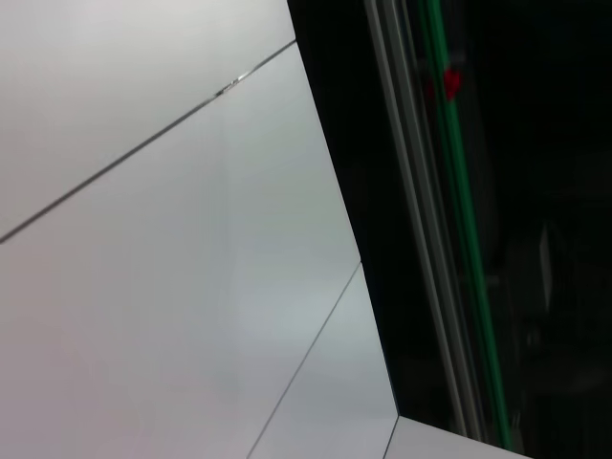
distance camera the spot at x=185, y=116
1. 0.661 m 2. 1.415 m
1
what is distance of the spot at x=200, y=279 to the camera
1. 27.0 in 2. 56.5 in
1
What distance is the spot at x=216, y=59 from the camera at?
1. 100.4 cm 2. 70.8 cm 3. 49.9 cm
2
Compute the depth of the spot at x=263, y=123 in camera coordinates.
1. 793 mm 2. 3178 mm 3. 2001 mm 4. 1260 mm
1
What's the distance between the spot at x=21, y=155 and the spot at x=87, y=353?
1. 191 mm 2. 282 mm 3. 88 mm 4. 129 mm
1
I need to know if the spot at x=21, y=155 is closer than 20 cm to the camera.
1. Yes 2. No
2
